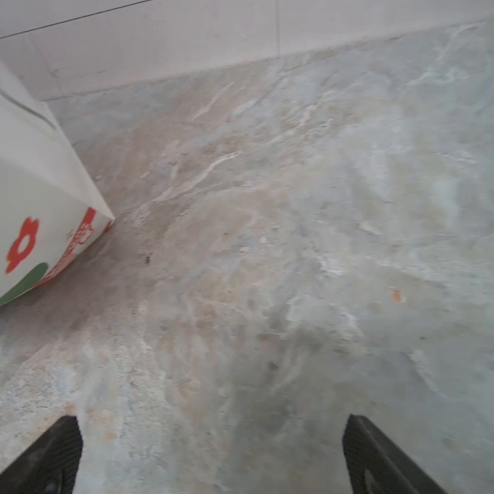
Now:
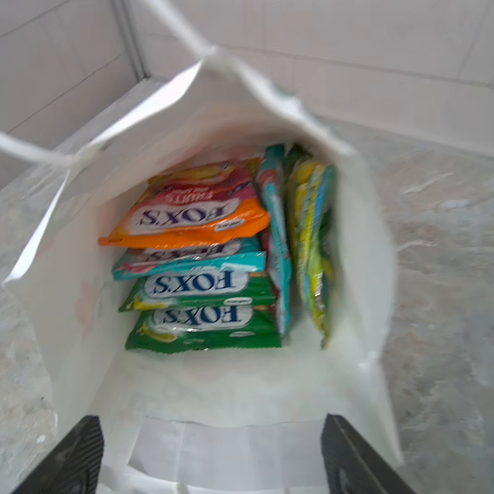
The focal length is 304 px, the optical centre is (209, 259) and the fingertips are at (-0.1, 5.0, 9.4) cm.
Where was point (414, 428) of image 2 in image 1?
[286, 381]
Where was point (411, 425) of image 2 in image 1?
[281, 380]
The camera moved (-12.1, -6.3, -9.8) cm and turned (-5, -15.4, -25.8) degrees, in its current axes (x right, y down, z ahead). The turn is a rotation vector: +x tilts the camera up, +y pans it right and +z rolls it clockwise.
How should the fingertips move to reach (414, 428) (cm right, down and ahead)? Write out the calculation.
In image 1: (286, 381)
Lens distortion: small
Without the rotation = (286, 381) rotated by (5, 15.4, 25.8) degrees = (313, 401)
Shift in x = 313 - 414 = -101 px
Pixels from centre = 313 - 209 = 104 px
Depth = (focal length × move right - pixels from centre × move ahead) / shift = (304 × (-12.1) - 104 × (-9.8)) / (-101) = (-3678.4 - (-1019.2)) / (-101) = -2659.2 / (-101) = 26.3 cm
Right of the camera ≈ 17.8 cm
Down from the camera ≈ 13.6 cm
Offset = (right, down, depth) - fingertips = (17.8, 13.6, 26.3) - (-0.1, 5.0, 9.4) = (17.9, 8.6, 16.9) cm
Between the fingers? no
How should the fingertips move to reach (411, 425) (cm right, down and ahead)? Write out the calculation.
In image 1: (281, 380)
Lens distortion: small
Without the rotation = (281, 380) rotated by (5, 15.4, 25.8) degrees = (308, 397)
Shift in x = 308 - 411 = -103 px
Pixels from centre = 308 - 209 = 99 px
Depth = (focal length × move right - pixels from centre × move ahead) / shift = (304 × (-12.1) - 99 × (-9.8)) / (-103) = (-3678.4 - (-970.2)) / (-103) = -2708.2 / (-103) = 26.3 cm
Right of the camera ≈ 17.5 cm
Down from the camera ≈ 13.4 cm
Offset = (right, down, depth) - fingertips = (17.5, 13.4, 26.3) - (-0.1, 5.0, 9.4) = (17.6, 8.4, 16.9) cm
Between the fingers? no
